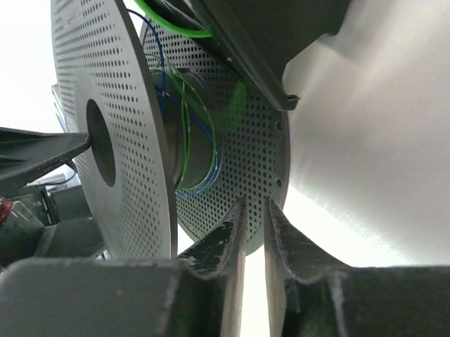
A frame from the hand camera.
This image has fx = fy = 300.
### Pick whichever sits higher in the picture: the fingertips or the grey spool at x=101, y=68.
the grey spool at x=101, y=68

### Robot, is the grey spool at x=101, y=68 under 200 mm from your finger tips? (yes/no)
yes

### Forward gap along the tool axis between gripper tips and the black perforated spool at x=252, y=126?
about 4.3 cm

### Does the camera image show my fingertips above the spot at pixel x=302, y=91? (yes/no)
no

